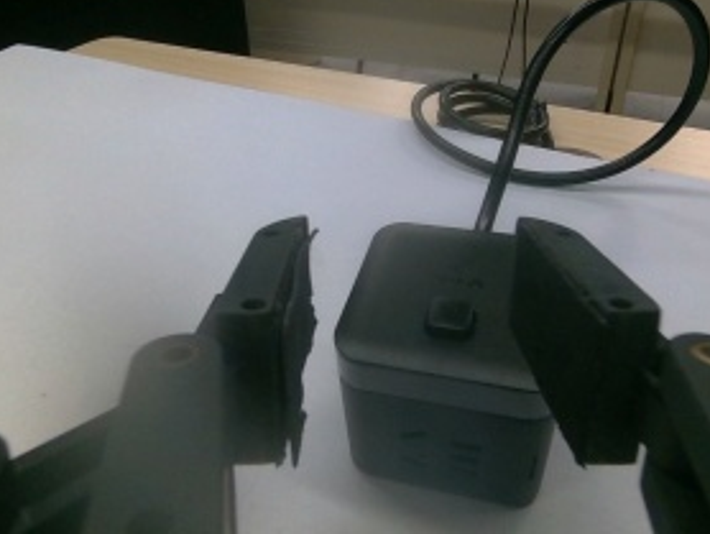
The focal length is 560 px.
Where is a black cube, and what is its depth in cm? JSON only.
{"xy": [443, 361], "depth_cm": 13.9}
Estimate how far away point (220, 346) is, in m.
0.074
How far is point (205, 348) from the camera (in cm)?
7.0
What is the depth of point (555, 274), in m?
0.085
